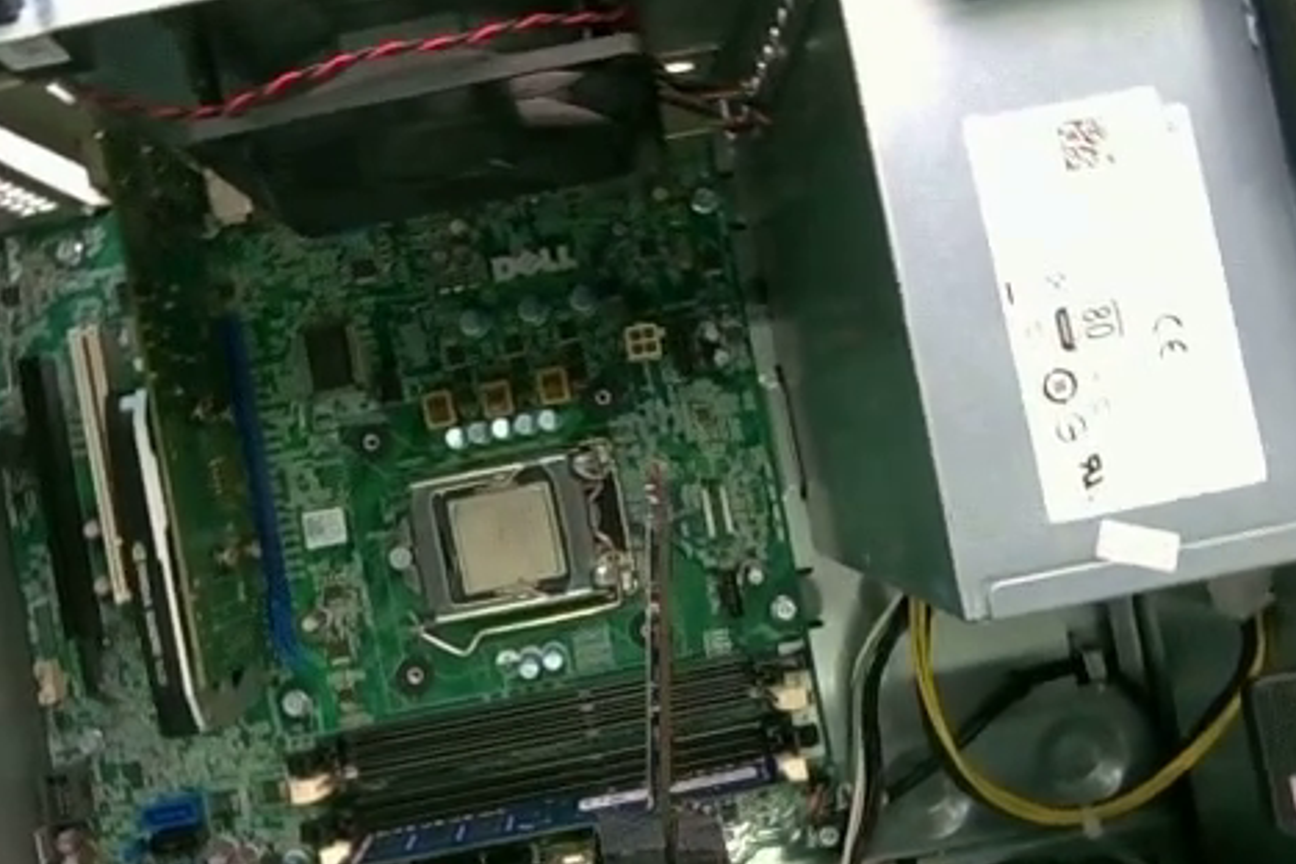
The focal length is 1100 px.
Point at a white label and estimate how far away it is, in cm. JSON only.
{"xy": [1089, 186], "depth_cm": 21.0}
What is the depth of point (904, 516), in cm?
23.9
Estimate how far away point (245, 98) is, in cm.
20.6
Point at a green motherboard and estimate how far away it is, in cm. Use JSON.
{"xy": [364, 491], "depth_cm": 34.9}
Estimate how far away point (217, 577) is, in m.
0.297
